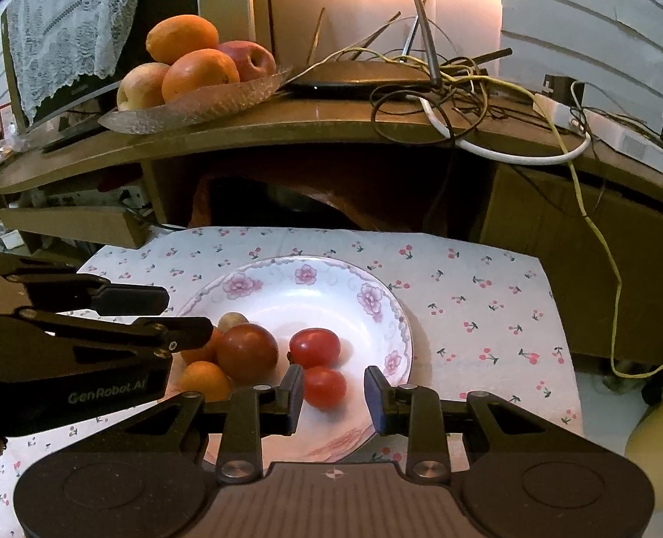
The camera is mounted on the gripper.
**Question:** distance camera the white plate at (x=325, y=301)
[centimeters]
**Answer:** 27.1

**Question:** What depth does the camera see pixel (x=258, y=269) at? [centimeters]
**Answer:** 28.2

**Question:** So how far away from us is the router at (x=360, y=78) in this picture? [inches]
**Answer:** 14.3

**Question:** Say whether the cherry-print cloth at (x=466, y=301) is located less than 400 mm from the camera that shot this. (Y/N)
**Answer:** Y

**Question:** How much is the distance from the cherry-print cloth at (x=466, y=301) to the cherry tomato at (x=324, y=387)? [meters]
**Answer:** 0.153

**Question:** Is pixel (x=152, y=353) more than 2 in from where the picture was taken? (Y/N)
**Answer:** Y

